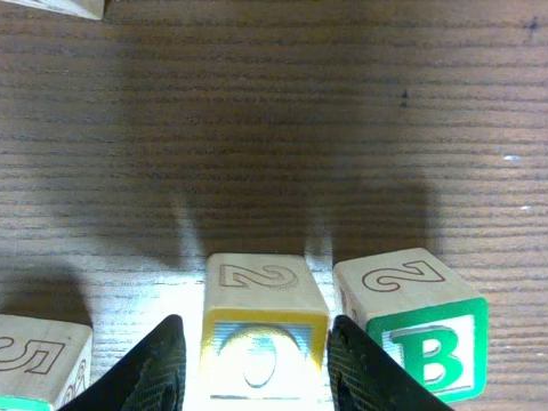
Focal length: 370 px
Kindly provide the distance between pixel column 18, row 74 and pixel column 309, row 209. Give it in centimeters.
8.5 centimeters
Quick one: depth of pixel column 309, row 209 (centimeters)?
11.0 centimeters
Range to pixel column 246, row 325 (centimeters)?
8.2 centimeters
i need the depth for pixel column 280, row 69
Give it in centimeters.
9.7 centimeters
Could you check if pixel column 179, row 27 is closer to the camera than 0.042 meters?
nope
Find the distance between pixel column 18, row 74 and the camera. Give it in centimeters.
8.9 centimeters
